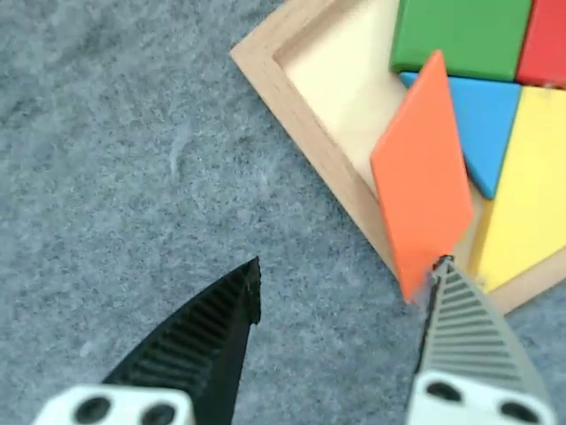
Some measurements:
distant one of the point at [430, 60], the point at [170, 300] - the point at [170, 300]
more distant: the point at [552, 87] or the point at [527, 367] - the point at [552, 87]
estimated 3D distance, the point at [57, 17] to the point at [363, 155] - 11.3cm
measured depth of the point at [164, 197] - 14.5cm
